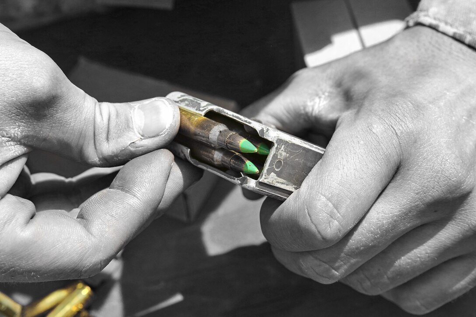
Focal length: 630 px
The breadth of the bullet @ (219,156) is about 0.8 cm.
